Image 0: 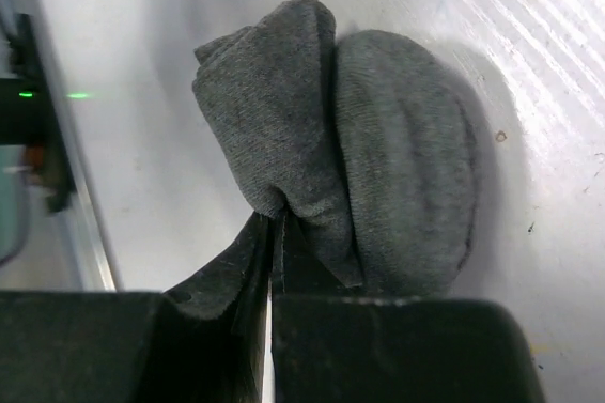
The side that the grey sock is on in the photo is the right.
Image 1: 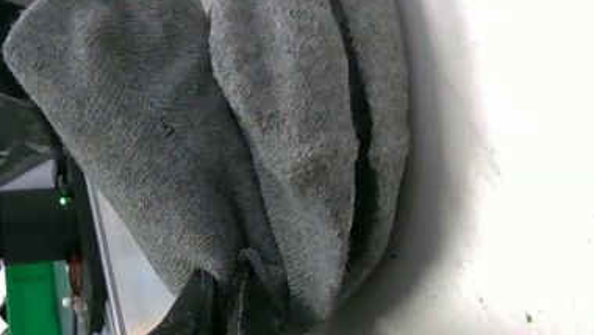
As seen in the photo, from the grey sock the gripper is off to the right.
